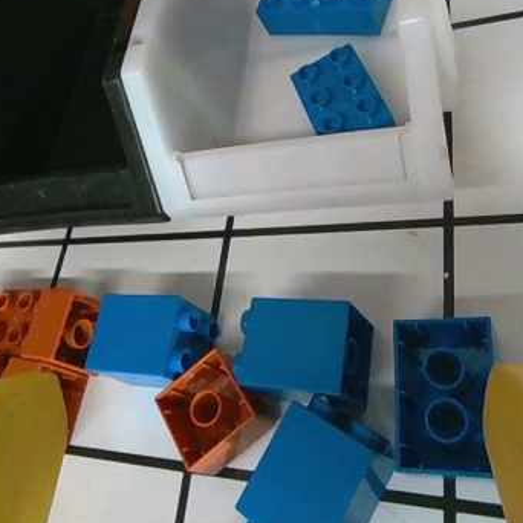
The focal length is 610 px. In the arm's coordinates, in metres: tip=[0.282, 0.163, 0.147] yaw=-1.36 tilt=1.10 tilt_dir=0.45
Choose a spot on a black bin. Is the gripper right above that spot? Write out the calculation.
Black bin: pixel (52, 51)
Going straight down, the gripper lands at: (446, 494)
Error right in the image ≈ -0.184 m
Error up in the image ≈ 0.245 m
Image right, in the arm's axes = (cos(yaw), sin(yaw)) = (cos(-1.36), sin(-1.36)) = (0.209, -0.978)
Image up, in the arm's axes = (-sin(yaw), cos(yaw)) = (0.978, 0.209)
Move = error right · image right + error up · image up = -0.184 · (0.209, -0.978) + 0.245 · (0.978, 0.209) = (0.201, 0.231) m
Goal = tip + move = (0.282, 0.163) + (0.201, 0.231) = (0.483, 0.394) m
Length of the move = √(0.201² + 0.231²) = 0.306 m
Lined up (within 0.02 m)? 0.306 ≥ 0.02, so no
